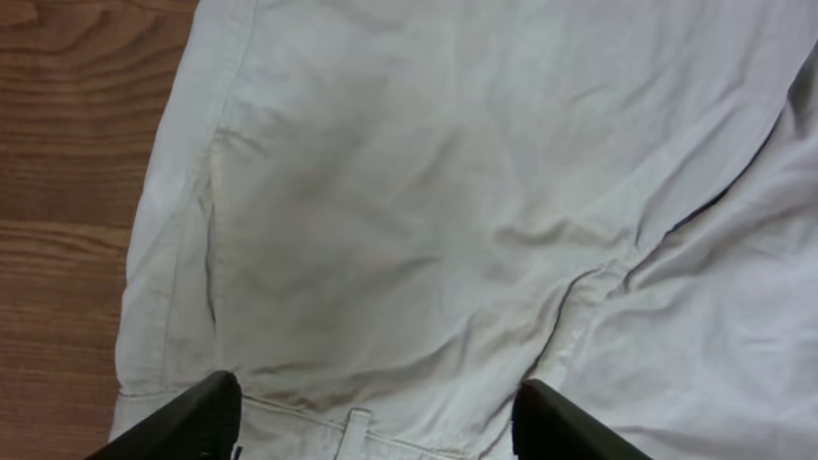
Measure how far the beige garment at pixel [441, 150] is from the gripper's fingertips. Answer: 187 mm.
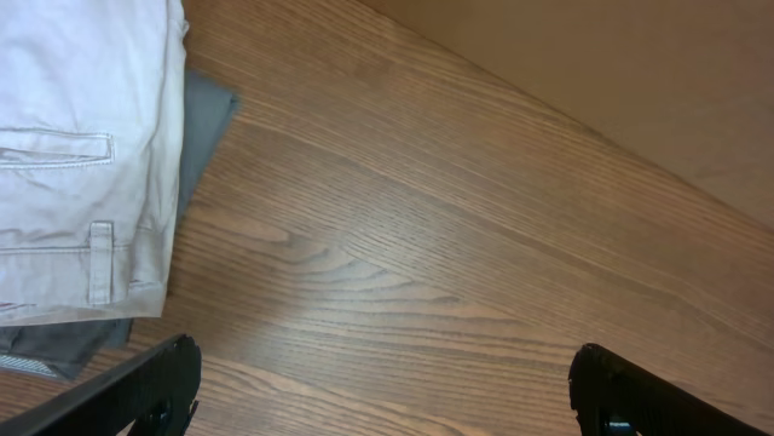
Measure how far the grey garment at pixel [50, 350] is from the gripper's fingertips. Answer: 306 mm.
